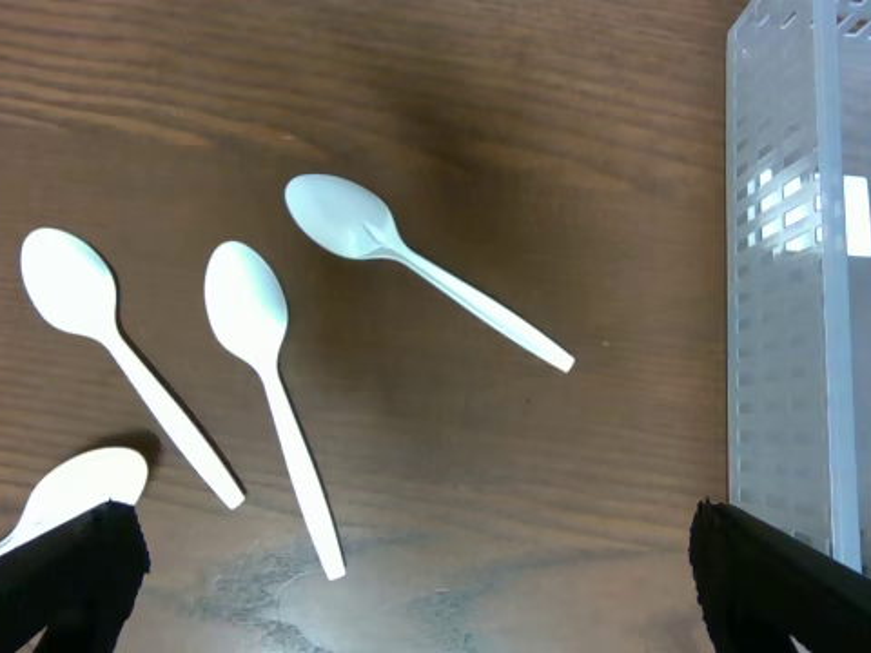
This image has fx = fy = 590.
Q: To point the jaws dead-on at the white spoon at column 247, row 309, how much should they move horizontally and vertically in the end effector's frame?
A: The in-plane displacement from the gripper axis to the white spoon at column 247, row 309 amounts to 7.8 centimetres left and 4.5 centimetres down.
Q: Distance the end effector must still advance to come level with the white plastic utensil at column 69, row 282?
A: That'd be 19.4 centimetres.
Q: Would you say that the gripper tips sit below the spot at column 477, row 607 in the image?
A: No.
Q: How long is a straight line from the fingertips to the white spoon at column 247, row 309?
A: The gap is 21.0 centimetres.
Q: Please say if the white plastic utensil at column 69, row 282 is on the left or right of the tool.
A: Left.
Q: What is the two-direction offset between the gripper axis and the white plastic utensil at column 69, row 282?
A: The gripper should go 16.5 centimetres left and 3.3 centimetres down.
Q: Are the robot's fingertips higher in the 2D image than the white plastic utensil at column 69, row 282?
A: No.
